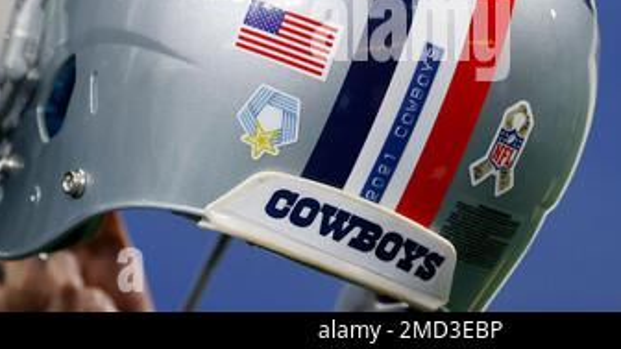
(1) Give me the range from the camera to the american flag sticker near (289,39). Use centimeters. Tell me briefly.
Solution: Maybe 85.8cm.
